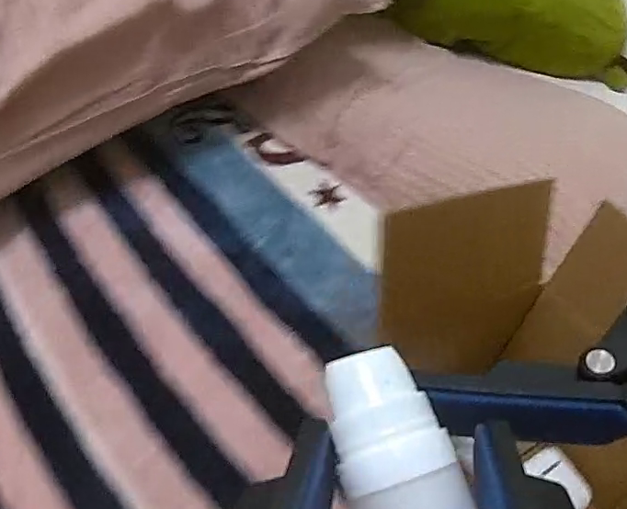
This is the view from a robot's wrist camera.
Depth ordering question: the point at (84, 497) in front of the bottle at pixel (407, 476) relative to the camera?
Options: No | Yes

No

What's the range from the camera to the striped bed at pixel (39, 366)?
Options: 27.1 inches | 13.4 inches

13.4 inches

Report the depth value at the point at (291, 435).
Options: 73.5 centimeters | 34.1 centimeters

34.1 centimeters

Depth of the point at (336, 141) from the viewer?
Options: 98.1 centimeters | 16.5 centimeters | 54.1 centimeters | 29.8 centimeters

54.1 centimeters

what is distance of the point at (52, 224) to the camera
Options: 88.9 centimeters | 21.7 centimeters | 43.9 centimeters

43.9 centimeters

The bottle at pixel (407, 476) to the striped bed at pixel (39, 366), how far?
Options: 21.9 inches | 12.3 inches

12.3 inches

